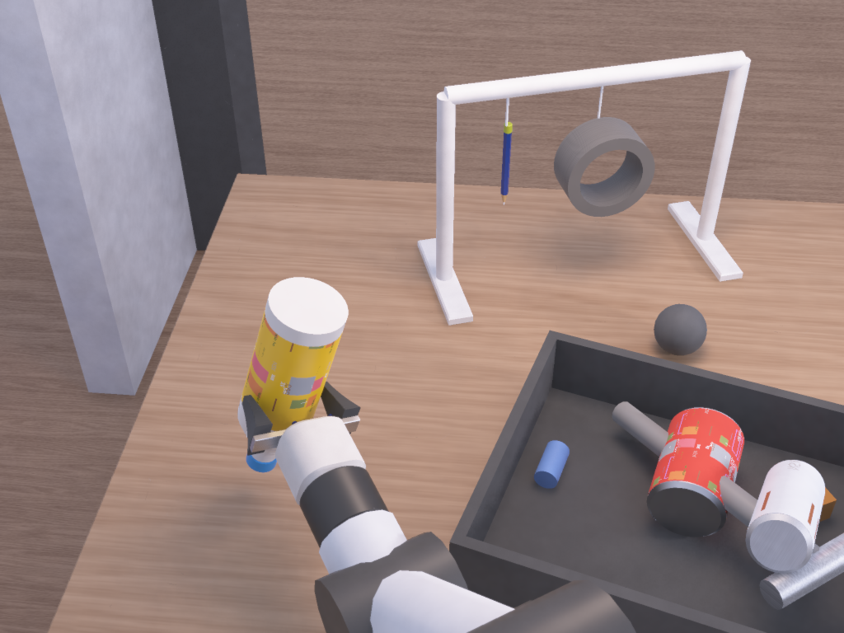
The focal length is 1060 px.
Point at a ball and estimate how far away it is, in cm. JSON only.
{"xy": [680, 330], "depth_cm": 117.3}
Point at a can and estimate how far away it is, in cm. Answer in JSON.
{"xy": [786, 517], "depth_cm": 86.4}
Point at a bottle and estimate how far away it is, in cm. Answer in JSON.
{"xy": [293, 355], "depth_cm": 89.1}
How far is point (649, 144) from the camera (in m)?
2.784
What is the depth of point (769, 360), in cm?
120.5
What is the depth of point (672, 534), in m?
1.017
